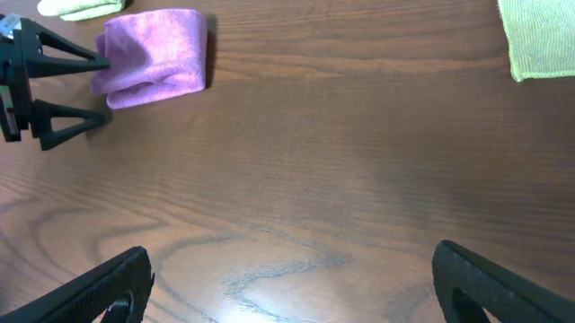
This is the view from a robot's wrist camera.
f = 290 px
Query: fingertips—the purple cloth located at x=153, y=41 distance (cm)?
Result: 36.4 centimeters
